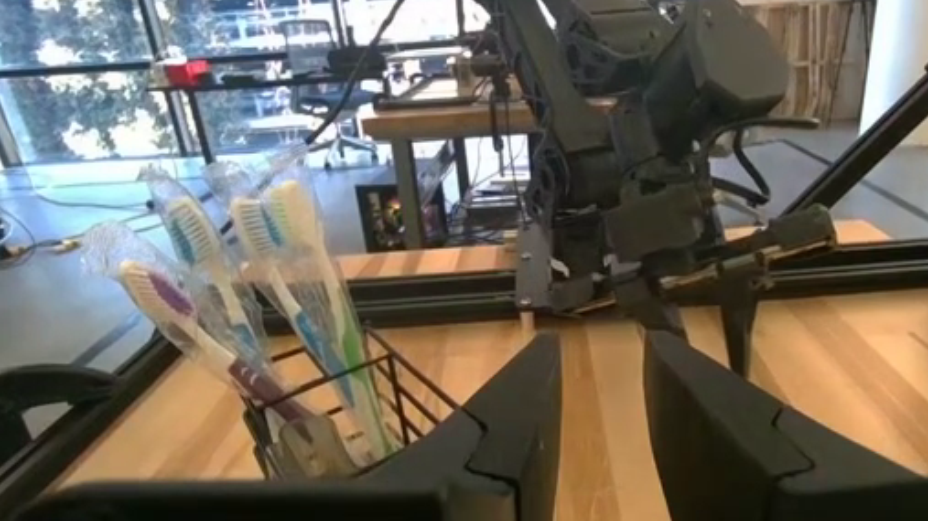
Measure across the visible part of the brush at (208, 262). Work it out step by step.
Real size ≈ 7.9 cm
Edges: (172, 201), (261, 350)
Apparent size = sqrt((261 - 172)^2 + (350 - 201)^2) = 174 px
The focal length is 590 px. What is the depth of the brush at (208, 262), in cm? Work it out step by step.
Distance from the camera = focal length * real size / apparent size = 590 * 7.9 / 174 = 26.8 cm
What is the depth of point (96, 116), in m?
3.899
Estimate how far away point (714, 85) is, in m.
0.319
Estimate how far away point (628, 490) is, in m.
0.342
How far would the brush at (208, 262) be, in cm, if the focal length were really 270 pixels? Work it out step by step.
Distance from the camera = focal length * real size / apparent size = 270 * 7.9 / 174 = 12.3 cm
